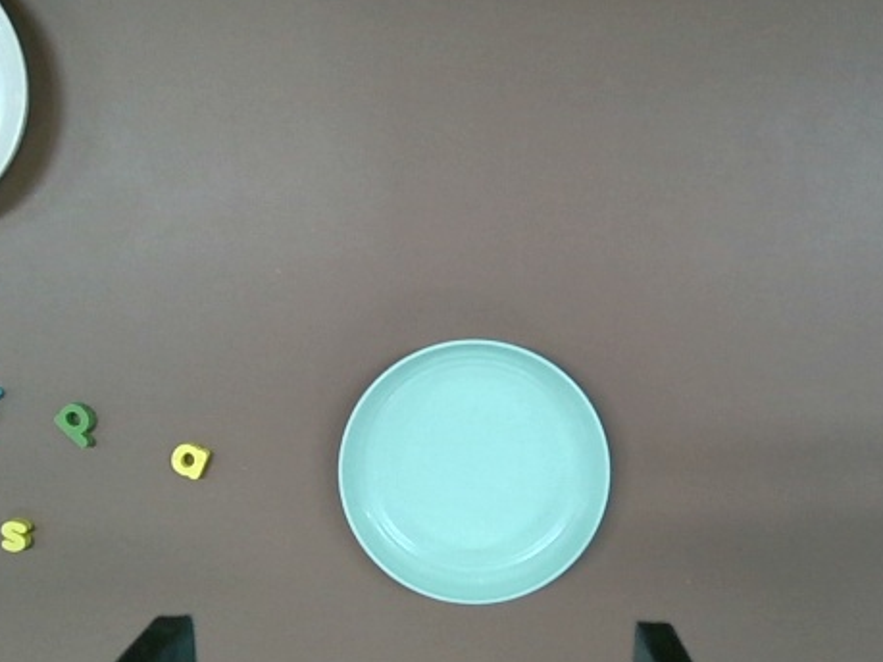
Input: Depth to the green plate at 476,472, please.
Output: 0.565 metres
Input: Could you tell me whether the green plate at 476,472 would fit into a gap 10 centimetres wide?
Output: nope
